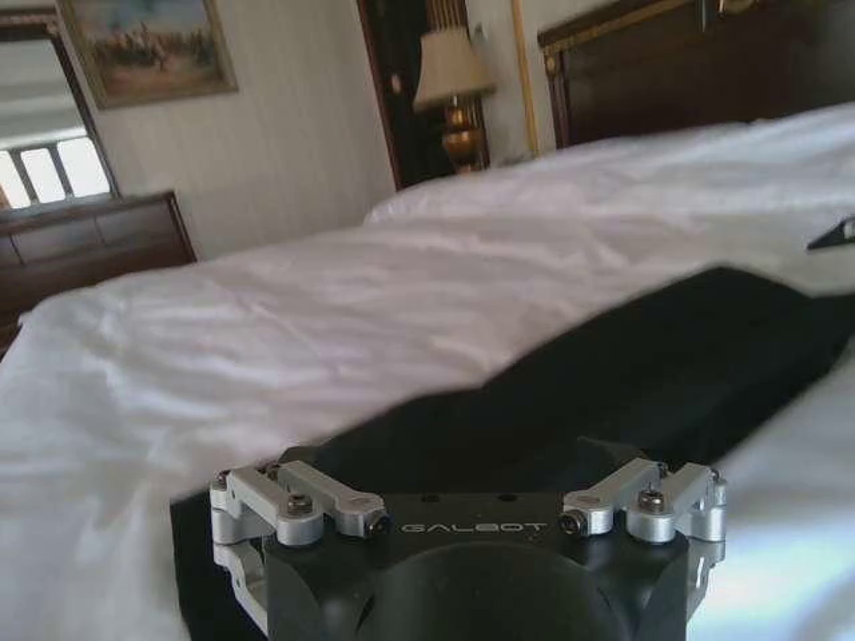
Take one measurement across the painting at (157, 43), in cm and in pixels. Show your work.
Physical size ~ 78.6 cm
Edges: (81, 54), (222, 35)
Size in pixels = sqrt((222 - 81)**2 + (54 - 35)**2) = 142 px
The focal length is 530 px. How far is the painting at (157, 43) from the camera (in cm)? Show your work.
Depth = focal length * physical size / size in pixels = 530 * 78.6 / 142 = 293.4 cm
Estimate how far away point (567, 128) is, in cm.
235.9
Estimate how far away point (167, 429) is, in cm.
45.6
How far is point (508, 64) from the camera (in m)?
2.62
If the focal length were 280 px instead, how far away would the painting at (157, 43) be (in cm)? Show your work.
Depth = focal length * physical size / size in pixels = 280 * 78.6 / 142 = 155.0 cm
